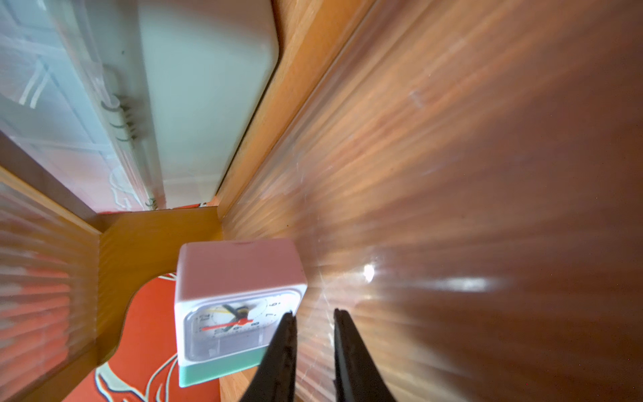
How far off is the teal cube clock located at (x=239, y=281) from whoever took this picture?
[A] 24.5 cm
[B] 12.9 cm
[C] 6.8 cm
B

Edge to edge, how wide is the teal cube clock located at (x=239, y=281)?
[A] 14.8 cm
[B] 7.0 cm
B

